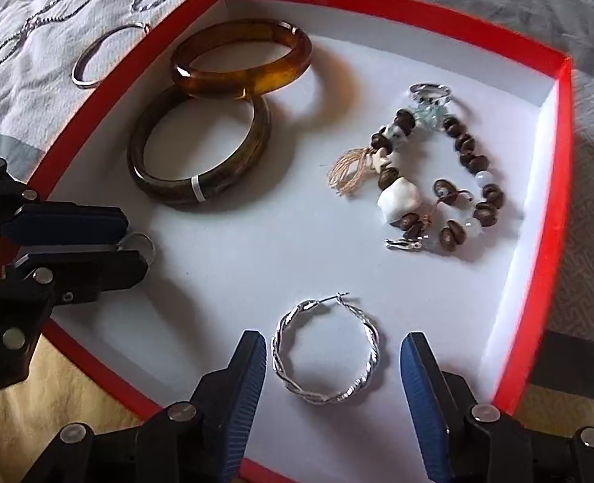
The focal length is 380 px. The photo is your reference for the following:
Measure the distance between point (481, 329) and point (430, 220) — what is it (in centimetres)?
4.7

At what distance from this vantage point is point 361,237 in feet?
0.48

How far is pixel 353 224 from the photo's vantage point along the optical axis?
5.84 inches

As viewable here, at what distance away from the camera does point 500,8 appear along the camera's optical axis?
204 mm

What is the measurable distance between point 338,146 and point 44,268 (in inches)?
5.11

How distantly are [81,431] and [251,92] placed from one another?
14.8 cm

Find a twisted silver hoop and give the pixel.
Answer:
(324, 357)

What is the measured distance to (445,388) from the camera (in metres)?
0.08

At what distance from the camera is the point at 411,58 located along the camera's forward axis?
179 mm

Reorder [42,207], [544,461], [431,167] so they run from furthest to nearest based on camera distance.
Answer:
[431,167] → [42,207] → [544,461]

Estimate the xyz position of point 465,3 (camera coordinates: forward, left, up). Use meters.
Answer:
(0.205, -0.114, 0.168)

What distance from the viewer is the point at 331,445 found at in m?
0.12

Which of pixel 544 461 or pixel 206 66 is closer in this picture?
pixel 544 461

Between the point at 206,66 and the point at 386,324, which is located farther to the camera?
the point at 206,66

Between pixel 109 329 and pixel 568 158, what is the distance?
19.3 centimetres

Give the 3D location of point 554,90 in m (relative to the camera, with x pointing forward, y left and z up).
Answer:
(0.139, -0.122, 0.074)

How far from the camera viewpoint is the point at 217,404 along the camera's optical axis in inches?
3.22

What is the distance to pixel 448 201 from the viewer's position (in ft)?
0.47
